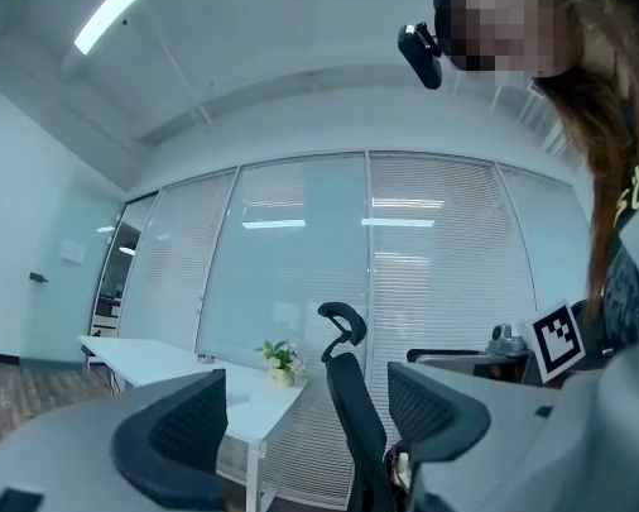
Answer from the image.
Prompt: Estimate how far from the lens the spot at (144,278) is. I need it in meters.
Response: I'd say 1.297 m.

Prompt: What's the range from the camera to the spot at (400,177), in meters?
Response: Maybe 1.243 m.

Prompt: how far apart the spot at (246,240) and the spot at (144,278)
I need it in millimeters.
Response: Somewhere around 1095 mm.

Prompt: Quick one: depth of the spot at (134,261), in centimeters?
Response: It's about 140.0 cm away.

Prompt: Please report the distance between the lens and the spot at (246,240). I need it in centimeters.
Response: Maybe 124.4 cm.

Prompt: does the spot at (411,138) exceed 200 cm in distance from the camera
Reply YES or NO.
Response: NO

